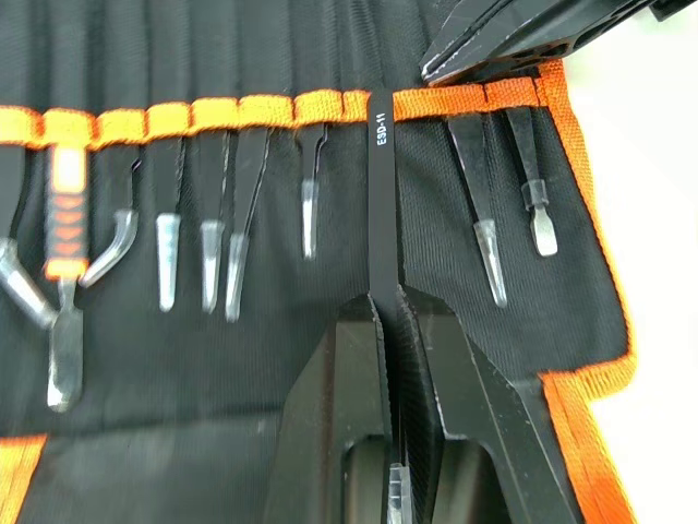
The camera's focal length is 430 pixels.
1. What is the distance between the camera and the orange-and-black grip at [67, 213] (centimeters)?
about 12.4 cm
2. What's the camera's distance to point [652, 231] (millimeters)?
about 134 mm
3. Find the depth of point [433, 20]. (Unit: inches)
about 5.7 in
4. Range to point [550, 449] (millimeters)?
about 112 mm
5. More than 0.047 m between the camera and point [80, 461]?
yep
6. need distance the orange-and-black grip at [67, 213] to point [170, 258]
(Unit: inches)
about 1.3 in
